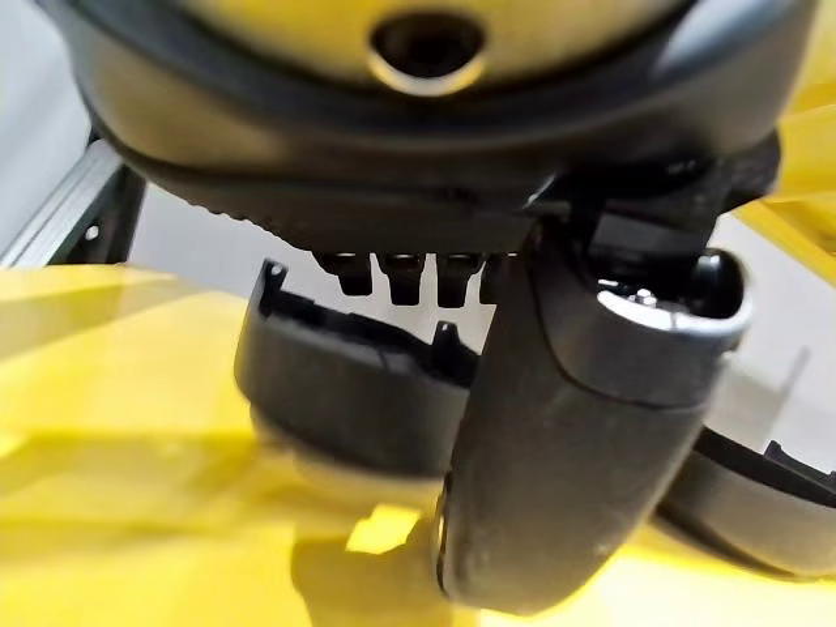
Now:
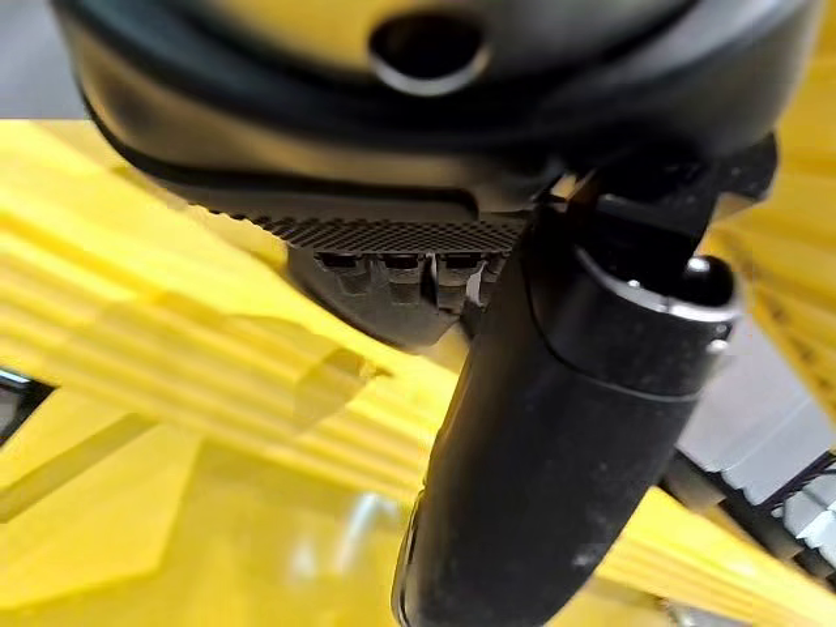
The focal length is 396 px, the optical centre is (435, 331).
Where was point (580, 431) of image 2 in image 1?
on the gripper
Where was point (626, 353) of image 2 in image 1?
on the gripper
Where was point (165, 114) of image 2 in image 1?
on the gripper
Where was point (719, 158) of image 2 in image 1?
on the gripper
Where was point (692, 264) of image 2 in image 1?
on the gripper
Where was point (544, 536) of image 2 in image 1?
on the gripper
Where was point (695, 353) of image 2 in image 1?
on the gripper
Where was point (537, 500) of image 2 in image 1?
on the gripper
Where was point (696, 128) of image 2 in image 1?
on the gripper
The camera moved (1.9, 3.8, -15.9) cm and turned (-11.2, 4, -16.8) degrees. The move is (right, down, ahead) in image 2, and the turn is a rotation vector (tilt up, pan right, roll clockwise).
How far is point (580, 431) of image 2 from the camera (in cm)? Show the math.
In image 1: it moves with the camera, so can't triangulate
Depth by eye ≈ 7.0 cm
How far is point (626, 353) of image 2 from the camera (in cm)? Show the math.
In image 1: it moves with the camera, so can't triangulate
Depth by eye ≈ 6.3 cm
